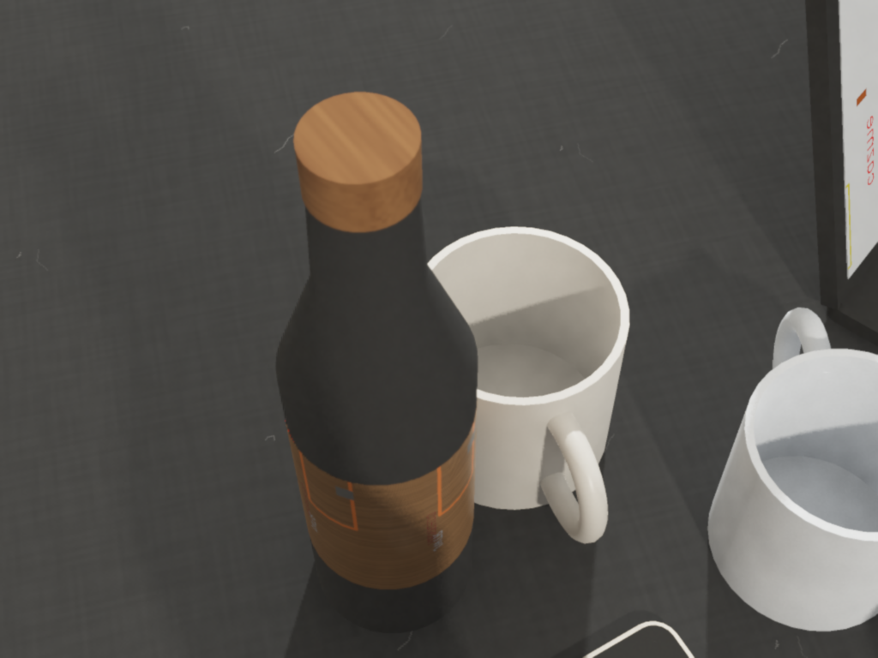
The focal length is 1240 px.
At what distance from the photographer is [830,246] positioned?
1.683 ft

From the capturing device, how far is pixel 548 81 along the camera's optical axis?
0.633 meters

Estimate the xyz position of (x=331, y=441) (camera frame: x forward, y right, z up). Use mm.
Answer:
(353, -31, -32)

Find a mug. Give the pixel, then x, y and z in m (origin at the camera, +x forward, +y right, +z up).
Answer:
(538, 349), at (0.532, 0.042, -0.009)

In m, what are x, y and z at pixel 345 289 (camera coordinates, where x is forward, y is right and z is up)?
(0.317, -0.024, 0.010)

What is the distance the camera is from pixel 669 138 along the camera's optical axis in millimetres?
610

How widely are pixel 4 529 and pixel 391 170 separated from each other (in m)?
0.283

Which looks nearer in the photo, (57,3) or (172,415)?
(172,415)

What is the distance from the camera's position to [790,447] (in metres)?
0.495

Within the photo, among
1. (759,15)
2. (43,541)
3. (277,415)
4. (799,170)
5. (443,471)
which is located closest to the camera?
(443,471)

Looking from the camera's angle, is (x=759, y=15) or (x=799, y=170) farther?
(x=759, y=15)

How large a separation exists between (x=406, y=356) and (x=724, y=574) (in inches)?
7.88

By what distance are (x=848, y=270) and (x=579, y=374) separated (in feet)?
0.405

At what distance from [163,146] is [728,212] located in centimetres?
27.4

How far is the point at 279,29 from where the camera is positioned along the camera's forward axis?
2.160 feet

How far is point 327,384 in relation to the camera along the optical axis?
0.342 meters

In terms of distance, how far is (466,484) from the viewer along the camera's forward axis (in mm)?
402

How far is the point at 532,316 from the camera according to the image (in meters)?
0.516
